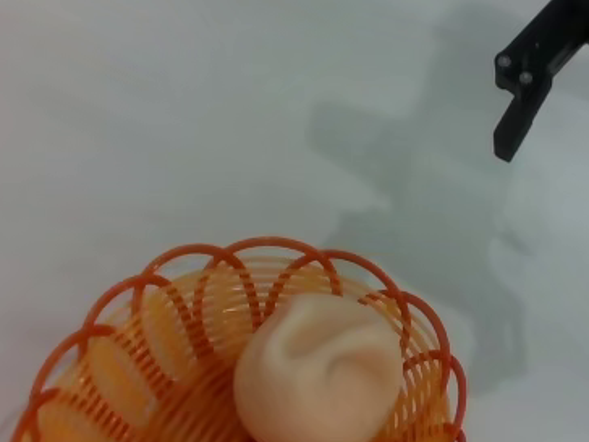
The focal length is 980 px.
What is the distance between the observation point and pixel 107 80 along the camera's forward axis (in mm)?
500

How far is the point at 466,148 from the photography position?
1.778 feet

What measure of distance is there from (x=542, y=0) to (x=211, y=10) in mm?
261

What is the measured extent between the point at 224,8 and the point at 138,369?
29.2 centimetres

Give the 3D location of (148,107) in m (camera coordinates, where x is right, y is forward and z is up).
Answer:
(-0.072, 0.492, 0.056)

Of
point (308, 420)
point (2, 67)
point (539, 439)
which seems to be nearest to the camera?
point (308, 420)

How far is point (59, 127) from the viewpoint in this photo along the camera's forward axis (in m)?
0.47

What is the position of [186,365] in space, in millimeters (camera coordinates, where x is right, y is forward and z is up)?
(-39, 363, -53)

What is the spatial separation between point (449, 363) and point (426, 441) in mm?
32

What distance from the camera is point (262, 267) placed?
38.2cm

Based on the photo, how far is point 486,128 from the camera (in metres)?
0.56

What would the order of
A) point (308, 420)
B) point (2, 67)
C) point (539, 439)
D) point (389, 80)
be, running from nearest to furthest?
point (308, 420) → point (539, 439) → point (2, 67) → point (389, 80)

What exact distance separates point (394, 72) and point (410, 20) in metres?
0.07

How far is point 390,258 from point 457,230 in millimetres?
47

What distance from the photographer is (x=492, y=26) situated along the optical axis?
65.2 centimetres

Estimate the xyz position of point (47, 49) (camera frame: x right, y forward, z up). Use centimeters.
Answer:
(-12.3, 50.5, 8.6)

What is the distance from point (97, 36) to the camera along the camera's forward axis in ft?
1.72

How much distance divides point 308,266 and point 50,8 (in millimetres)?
235

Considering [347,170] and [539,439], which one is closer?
[539,439]

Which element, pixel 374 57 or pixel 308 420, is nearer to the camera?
pixel 308 420

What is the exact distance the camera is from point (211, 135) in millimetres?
491

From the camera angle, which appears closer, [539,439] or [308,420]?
[308,420]

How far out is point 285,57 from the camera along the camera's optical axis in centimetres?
55.8
